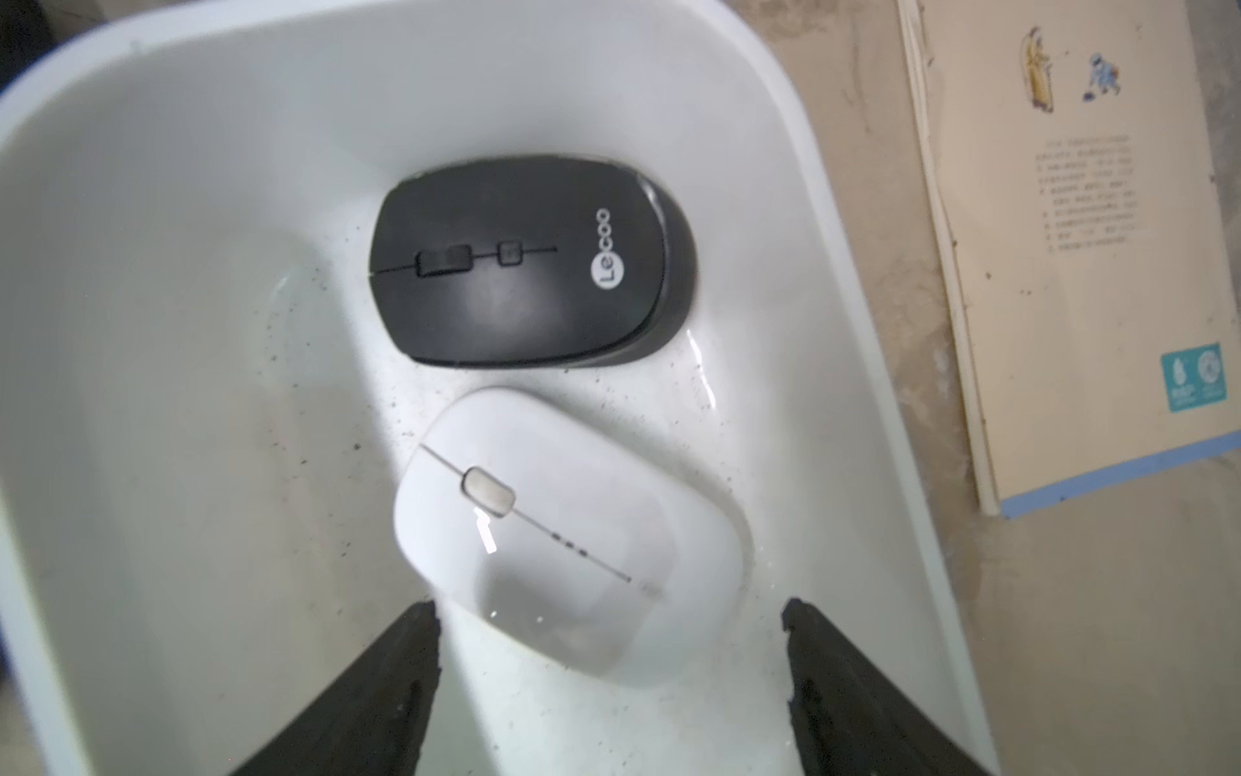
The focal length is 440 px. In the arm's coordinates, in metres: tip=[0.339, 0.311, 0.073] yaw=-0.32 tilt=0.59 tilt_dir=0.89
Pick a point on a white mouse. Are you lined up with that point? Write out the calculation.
White mouse: at (592, 556)
Where the gripper would land: (590, 582)
Offset right in the picture ≈ 0.000 m
Offset up in the picture ≈ 0.006 m
Picture right, in the arm's axes = (cos(yaw), sin(yaw)) = (cos(-0.32), sin(-0.32)) = (0.949, -0.315)
Picture up, in the arm's axes = (-sin(yaw), cos(yaw)) = (0.315, 0.949)
Move = offset right × picture right + offset up × picture up = 0.000 × (0.949, -0.315) + 0.006 × (0.315, 0.949) = (0.002, 0.006) m
Target = tip + move = (0.339, 0.311) + (0.002, 0.006) = (0.341, 0.317) m
Distance to move = √(0.002² + 0.006²) = 0.006 m
Lined up (within 0.02 m)? 0.006 < 0.02, so yes
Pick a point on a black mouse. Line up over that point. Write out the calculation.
Black mouse: at (536, 265)
Where the gripper would land: (590, 582)
Offset right in the picture ≈ -0.018 m
Offset up in the picture ≈ 0.084 m
Picture right, in the arm's axes = (cos(yaw), sin(yaw)) = (cos(-0.32), sin(-0.32)) = (0.949, -0.315)
Picture up, in the arm's axes = (-sin(yaw), cos(yaw)) = (0.315, 0.949)
Move = offset right × picture right + offset up × picture up = -0.018 × (0.949, -0.315) + 0.084 × (0.315, 0.949) = (0.009, 0.085) m
Target = tip + move = (0.339, 0.311) + (0.009, 0.085) = (0.348, 0.396) m
Distance to move = √(0.009² + 0.085²) = 0.085 m
Lined up before the move (within 0.02 m)? 0.085 ≥ 0.02, so no
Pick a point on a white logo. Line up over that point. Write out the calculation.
White logo: at (605, 268)
Where the gripper would land: (590, 582)
Offset right in the picture ≈ 0.001 m
Offset up in the picture ≈ 0.083 m
Picture right, in the arm's axes = (cos(yaw), sin(yaw)) = (cos(-0.32), sin(-0.32)) = (0.949, -0.315)
Picture up, in the arm's axes = (-sin(yaw), cos(yaw)) = (0.315, 0.949)
Move = offset right × picture right + offset up × picture up = 0.001 × (0.949, -0.315) + 0.083 × (0.315, 0.949) = (0.027, 0.078) m
Target = tip + move = (0.339, 0.311) + (0.027, 0.078) = (0.366, 0.389) m
Distance to move = √(0.027² + 0.078²) = 0.083 m
Lined up before the move (within 0.02 m)? 0.083 ≥ 0.02, so no
